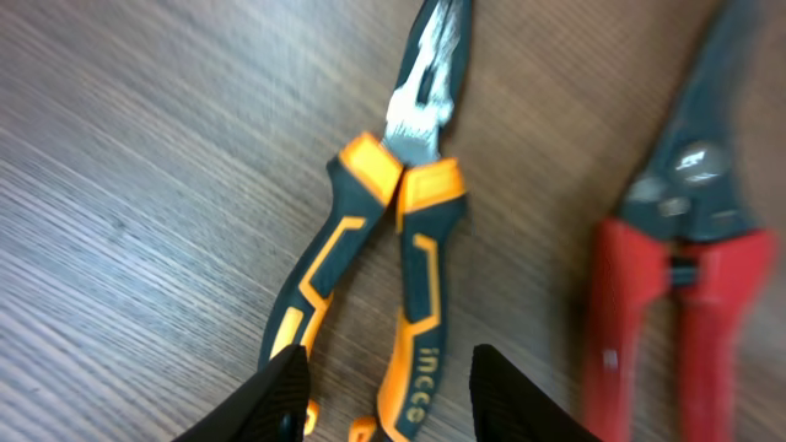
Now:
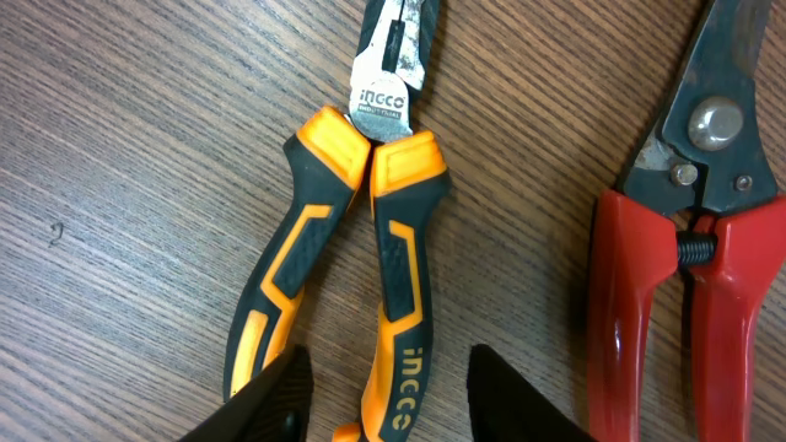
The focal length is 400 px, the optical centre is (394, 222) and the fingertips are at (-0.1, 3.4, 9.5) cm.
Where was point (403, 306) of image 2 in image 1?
[422, 310]
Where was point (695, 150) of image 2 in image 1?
[685, 185]
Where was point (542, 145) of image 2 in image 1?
[551, 174]
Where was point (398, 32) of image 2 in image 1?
[430, 74]
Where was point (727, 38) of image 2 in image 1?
[710, 93]
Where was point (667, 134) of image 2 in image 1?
[661, 170]
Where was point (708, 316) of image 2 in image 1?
[693, 334]
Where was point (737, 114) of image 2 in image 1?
[724, 156]
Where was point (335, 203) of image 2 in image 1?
[369, 216]
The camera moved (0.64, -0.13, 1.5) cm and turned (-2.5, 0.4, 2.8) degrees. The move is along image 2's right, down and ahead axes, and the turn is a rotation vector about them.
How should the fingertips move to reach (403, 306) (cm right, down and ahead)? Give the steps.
In image 1: (422, 310)
Lens distortion: small
Corrected for the turn = (422, 310) rotated by (2.5, -0.4, -2.8) degrees = (423, 290)
Parallax in x = 423 − 403 = 20 px
Pixels from centre = 423 − 394 = 29 px
Depth = (focal length × move right − pixels from centre × move ahead) / parallax = (400 × 0.64 − 29 × 1.5) / 20 = (256 − 43.5) / 20 = 212.5 / 20 = 10.6 cm
Right of the camera = (x − centre x) × depth / focal length = (403 − 394) × 10.6 / 400 = 0.2 cm
Down from the camera = (y − centre y) × depth / focal length = (306 − 222) × 10.6 / 400 = 2.2 cm
Offset = (right, down, depth) − fingertips = (0.2, 2.2, 10.6) − (-0.1, 3.4, 9.5) = (0.3, -1.2, 1.1) cm
If I closed now, would that point be between the fingertips? maybe
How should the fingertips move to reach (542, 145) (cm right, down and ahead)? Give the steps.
In image 1: (551, 174)
Lens distortion: small
Corrected for the turn = (551, 174) rotated by (2.5, -0.4, -2.8) degrees = (546, 149)
Parallax in x = 546 − 542 = 4 px, too small to triangulate
Depth by eye ≈ 11.4 cm
Right of the camera = (x − centre x) × depth / focal length = (542 − 394) × 11.4 / 400 = 4.2 cm
Down from the camera = (y − centre y) × depth / focal length = (145 − 222) × 11.4 / 400 = -2.2 cm
Offset = (right, down, depth) − fingertips = (4.2, -2.2, 11.4) − (-0.1, 3.4, 9.5) = (4.3, -5.6, 1.9) cm
If I closed now, would that point be between the fingertips? no
